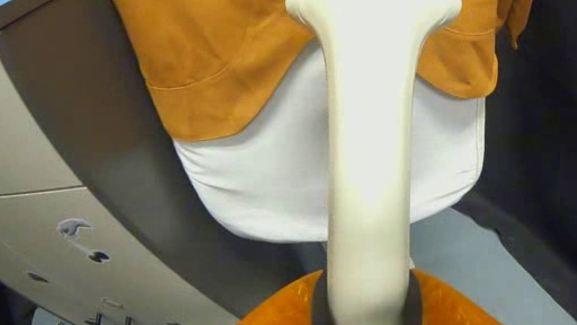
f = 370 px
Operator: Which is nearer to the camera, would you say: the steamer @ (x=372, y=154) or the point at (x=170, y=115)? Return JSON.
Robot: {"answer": "steamer @ (x=372, y=154)"}
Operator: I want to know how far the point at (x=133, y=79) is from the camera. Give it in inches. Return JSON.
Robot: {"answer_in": 14.1}
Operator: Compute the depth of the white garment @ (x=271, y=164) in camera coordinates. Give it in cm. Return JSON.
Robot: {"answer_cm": 39.2}
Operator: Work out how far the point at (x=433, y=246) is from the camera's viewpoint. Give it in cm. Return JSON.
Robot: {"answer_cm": 120.0}
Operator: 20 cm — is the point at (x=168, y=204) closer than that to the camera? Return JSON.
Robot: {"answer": false}
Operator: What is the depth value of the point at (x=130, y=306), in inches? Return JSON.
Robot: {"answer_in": 20.4}
